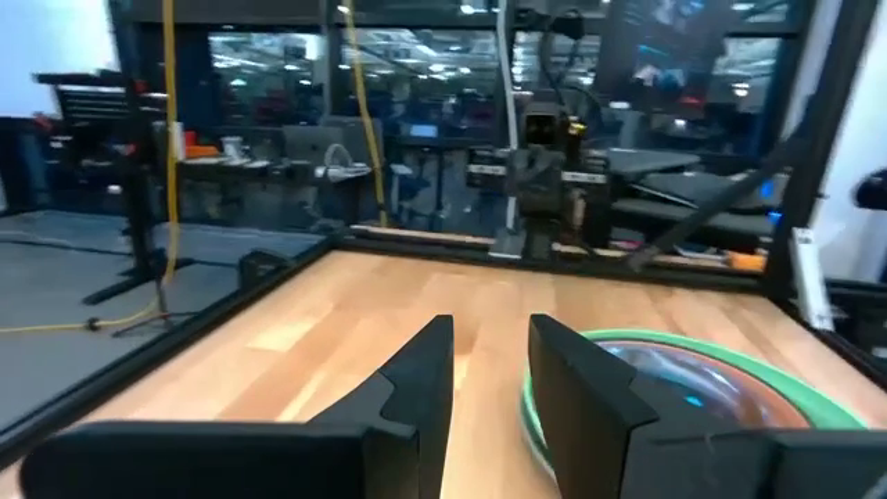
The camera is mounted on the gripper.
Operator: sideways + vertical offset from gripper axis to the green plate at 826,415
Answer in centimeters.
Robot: The gripper should go 29 cm right and 19 cm down.
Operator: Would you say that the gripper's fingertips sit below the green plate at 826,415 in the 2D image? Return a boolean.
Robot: False.
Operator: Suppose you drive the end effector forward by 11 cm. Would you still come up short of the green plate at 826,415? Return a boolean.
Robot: true
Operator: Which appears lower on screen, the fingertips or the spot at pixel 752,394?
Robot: The spot at pixel 752,394 is lower in the picture.
